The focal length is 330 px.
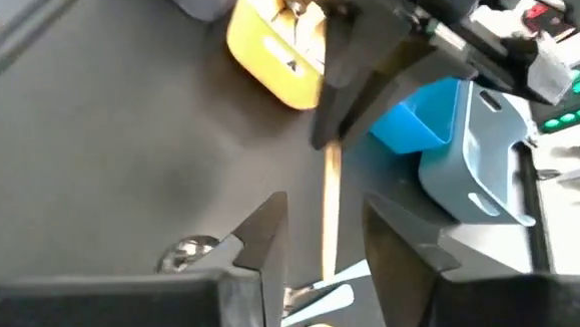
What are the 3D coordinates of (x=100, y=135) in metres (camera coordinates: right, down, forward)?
(-0.146, -0.021, 0.250)

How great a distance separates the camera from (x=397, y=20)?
13.6cm

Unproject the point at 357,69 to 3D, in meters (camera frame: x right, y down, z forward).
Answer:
(0.032, -0.045, 0.155)

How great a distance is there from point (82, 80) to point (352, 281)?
0.302 m

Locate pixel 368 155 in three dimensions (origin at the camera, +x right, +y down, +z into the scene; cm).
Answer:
(9.7, -0.9, 40.5)

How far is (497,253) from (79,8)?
23.57 inches

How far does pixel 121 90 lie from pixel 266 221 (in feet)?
0.802

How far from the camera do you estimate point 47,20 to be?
0.839ft

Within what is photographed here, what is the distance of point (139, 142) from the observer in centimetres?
26.4

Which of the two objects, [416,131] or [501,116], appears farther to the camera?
[501,116]

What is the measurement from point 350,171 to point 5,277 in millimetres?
309

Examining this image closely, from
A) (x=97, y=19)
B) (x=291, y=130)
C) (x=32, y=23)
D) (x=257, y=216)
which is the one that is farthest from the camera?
(x=291, y=130)

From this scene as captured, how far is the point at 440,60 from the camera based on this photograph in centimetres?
14.8

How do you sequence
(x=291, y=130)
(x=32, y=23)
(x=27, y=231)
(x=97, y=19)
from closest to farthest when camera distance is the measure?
(x=27, y=231)
(x=32, y=23)
(x=97, y=19)
(x=291, y=130)

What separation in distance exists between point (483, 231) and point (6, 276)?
21.55 inches

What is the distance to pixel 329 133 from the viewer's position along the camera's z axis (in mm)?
172

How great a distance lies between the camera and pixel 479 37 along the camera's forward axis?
155mm

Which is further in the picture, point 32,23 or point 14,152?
point 32,23

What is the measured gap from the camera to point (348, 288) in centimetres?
32.2

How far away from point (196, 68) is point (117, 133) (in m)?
0.101

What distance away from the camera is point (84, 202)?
0.757ft

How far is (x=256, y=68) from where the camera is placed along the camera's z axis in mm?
331

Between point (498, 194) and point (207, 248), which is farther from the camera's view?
point (498, 194)
